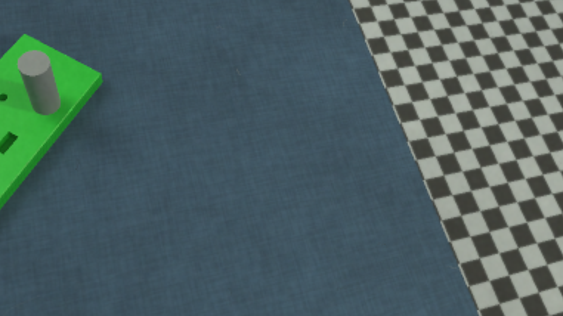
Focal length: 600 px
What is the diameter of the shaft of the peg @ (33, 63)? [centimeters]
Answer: 1.3 cm.
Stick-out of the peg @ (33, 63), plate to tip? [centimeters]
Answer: 3.4 cm.
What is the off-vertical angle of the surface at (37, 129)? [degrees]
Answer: 90 deg.
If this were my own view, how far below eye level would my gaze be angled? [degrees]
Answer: 63 deg.
